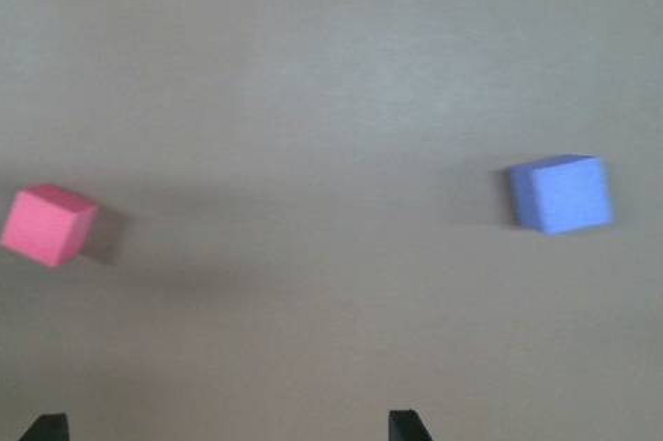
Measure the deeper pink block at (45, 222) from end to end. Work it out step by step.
Actual size ~ 7.5 cm
Edge pixels: (11, 209), (84, 238)
Size in pixels = sqrt((84 - 11)**2 + (238 - 209)**2) = 79 px
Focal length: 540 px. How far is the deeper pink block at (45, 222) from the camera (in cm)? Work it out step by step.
Depth = focal length * actual size / size in pixels = 540 * 7.5 / 79 = 51.3 cm
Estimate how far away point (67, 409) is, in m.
0.619
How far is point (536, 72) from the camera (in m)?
0.526
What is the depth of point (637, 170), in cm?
53.6
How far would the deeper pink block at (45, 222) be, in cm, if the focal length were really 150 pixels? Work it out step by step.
Depth = focal length * actual size / size in pixels = 150 * 7.5 / 79 = 14.2 cm
